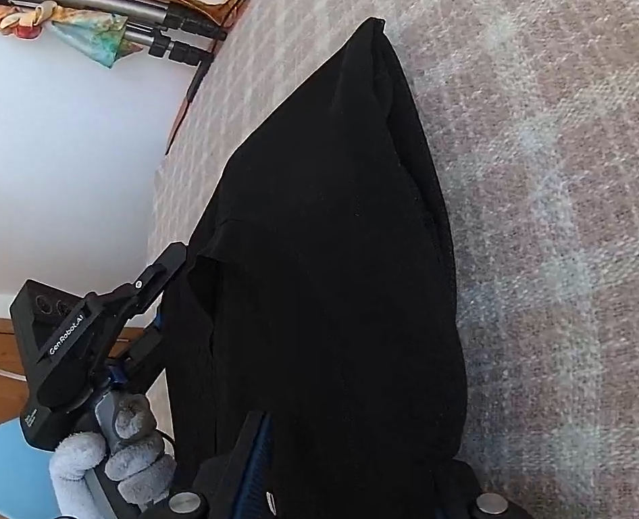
<question>Depth reading at the point at (103, 506)? (in millimeters) Return JSON.</question>
<answer>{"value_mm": 213}</answer>
<question>I'm trying to figure out how much farther back the point at (469, 2) is than the point at (240, 483). Any idea? (in millimeters) Return JSON.</question>
<answer>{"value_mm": 39}</answer>
<question>At what distance from the camera does the point at (471, 143) appear? (in millimeters) Return JSON.</question>
<answer>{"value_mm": 117}</answer>
<question>In this photo, does the point at (122, 484) lie less than 100 mm from the point the shot was taken from? Return JSON.</question>
<answer>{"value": false}</answer>
<question>Find the distance between the point at (523, 293) and the camera. (in millimeters) Return JSON.</question>
<answer>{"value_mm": 96}</answer>
